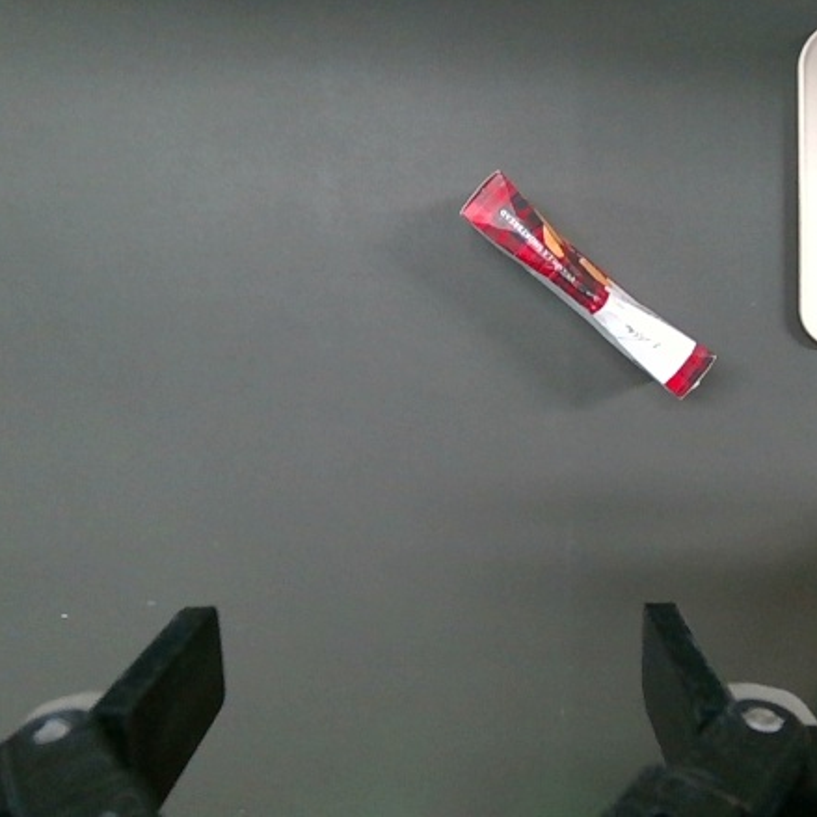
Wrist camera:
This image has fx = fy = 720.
**Question:** Give the horizontal offset in the image from the fingertips to the long dark-red cookie box at (589, 283). Give it in cm. Tell me briefly.
**Answer:** 9.1 cm to the right or so.

**Question:** The long dark-red cookie box at (589, 283): how far above or below the gripper axis, as the wrist camera sees it (cm)? Tell me briefly.
**Answer:** Estimate: 6.1 cm up.

**Question:** How far should I advance the hand so its fingertips are level with the long dark-red cookie box at (589, 283) (cm)? Tell me briefly.
**Answer:** Estimated 35.9 cm.

